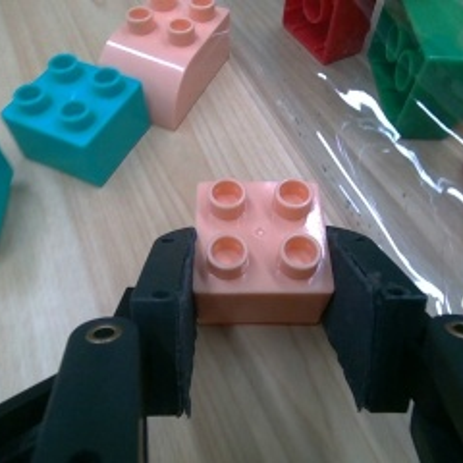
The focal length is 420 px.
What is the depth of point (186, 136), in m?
0.145
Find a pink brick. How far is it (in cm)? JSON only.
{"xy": [263, 276], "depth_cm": 8.2}
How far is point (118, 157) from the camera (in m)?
0.135
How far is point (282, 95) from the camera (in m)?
0.155
